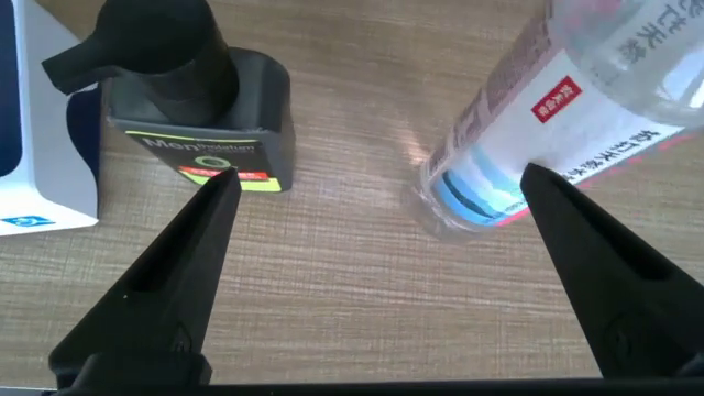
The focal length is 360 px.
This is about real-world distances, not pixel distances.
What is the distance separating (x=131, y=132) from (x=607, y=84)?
0.501ft

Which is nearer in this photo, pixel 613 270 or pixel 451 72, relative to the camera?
pixel 613 270

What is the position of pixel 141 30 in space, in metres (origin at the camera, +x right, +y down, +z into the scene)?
(-0.058, -0.046, 0.098)

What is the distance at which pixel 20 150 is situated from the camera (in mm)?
160

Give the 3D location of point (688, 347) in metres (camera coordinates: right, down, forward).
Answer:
(0.058, 0.026, 0.061)

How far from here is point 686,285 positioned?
7.2 cm

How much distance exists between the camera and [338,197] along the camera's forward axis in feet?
0.767

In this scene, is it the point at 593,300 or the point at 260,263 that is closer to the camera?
the point at 593,300

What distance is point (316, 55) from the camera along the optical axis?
0.844 feet

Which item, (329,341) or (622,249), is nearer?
(622,249)

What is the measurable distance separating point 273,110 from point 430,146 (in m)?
0.142

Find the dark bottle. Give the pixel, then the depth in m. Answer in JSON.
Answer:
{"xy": [198, 121], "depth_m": 0.124}

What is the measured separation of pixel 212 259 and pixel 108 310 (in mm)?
29

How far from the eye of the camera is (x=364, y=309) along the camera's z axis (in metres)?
0.219

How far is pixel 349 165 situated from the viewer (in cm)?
24.0

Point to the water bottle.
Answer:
(551, 121)

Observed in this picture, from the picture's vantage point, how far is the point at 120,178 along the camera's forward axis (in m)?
0.221

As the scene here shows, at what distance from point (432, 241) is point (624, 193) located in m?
0.150

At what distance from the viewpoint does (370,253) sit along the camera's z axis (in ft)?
0.745
